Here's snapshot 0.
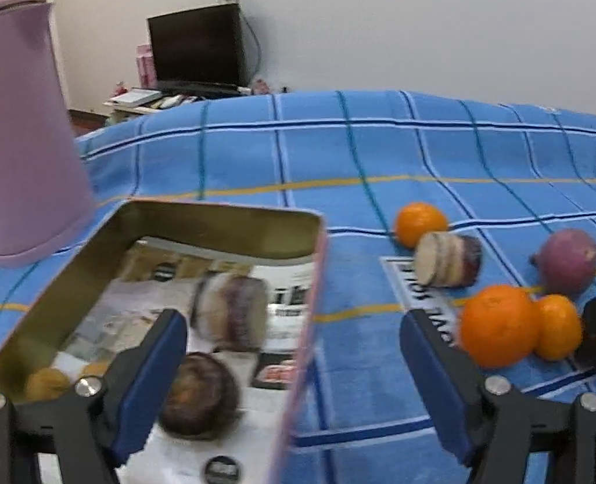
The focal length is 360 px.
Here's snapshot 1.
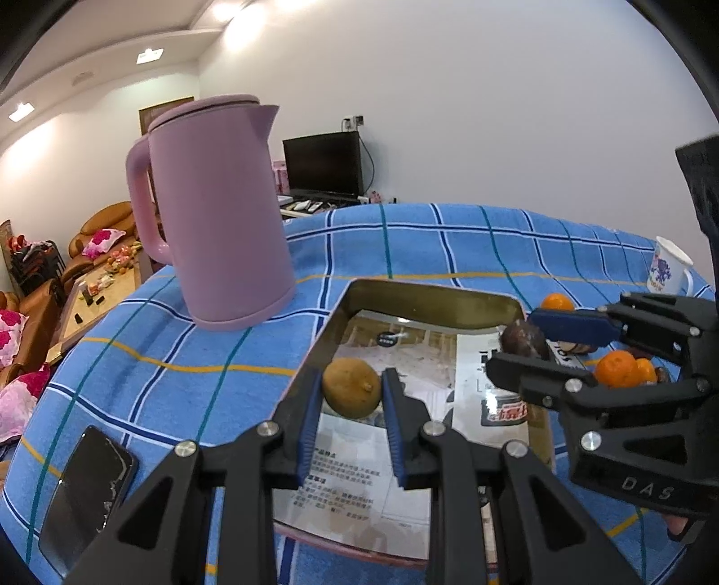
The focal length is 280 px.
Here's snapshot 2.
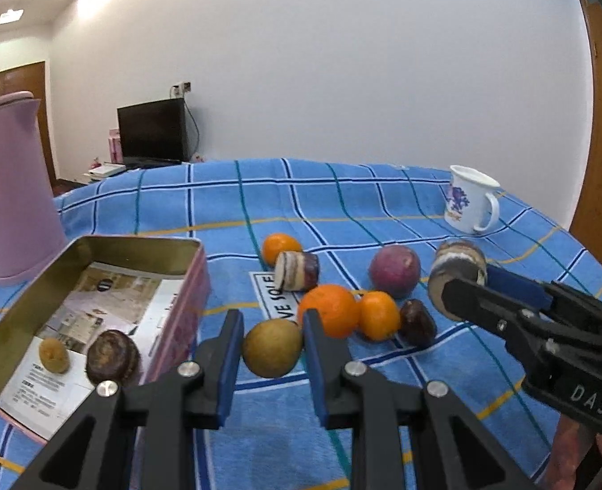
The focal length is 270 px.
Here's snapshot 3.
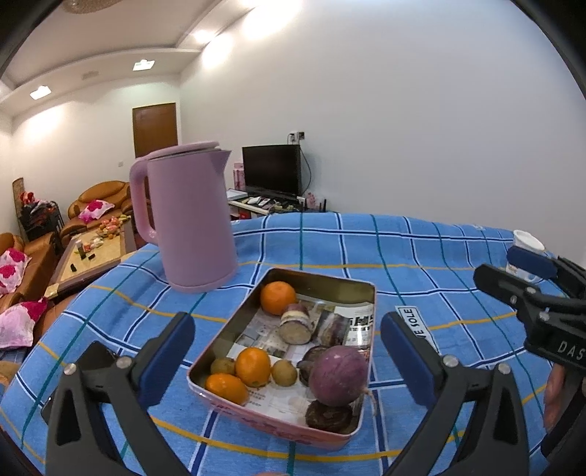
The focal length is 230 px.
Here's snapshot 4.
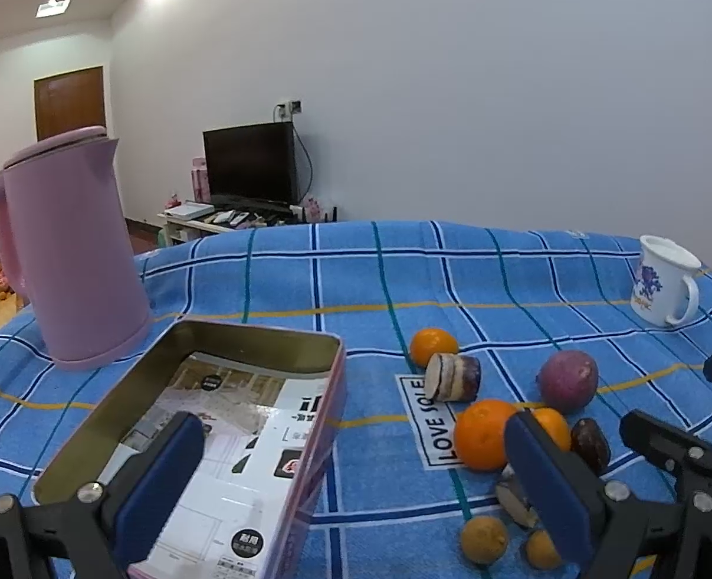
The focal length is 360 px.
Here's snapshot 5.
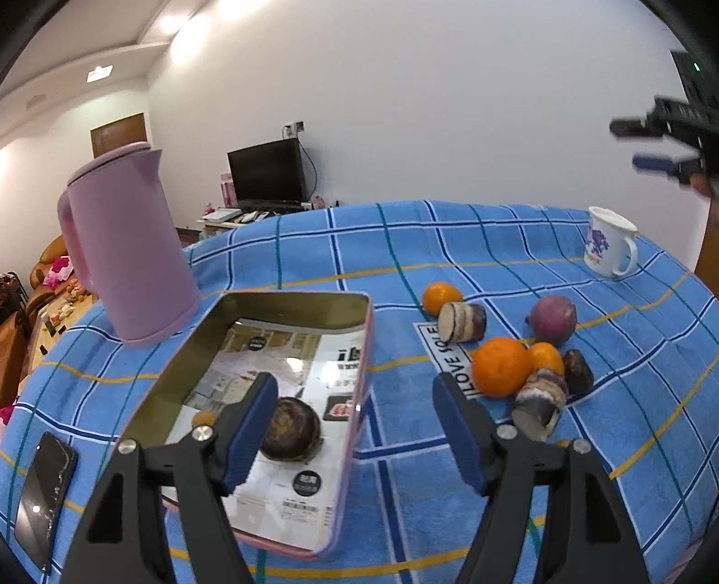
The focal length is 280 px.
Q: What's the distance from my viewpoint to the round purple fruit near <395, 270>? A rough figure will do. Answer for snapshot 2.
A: 9 in
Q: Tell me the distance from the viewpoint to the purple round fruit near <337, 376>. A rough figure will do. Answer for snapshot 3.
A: 5 in
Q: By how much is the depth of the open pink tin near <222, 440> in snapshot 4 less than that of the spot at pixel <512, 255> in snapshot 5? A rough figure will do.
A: 7 in
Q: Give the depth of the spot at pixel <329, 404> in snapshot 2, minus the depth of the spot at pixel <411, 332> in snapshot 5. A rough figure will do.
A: -7 in
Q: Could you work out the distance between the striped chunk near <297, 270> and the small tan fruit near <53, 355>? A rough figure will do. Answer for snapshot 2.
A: 8 in
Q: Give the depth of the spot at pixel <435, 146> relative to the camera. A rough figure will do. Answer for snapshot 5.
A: 49 in
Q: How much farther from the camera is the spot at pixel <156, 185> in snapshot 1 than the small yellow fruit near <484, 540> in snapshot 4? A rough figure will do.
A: 2 in
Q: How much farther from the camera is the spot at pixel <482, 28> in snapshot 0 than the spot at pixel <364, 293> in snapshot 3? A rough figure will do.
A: 28 in
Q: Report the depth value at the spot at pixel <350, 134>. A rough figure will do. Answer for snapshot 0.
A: 14 in
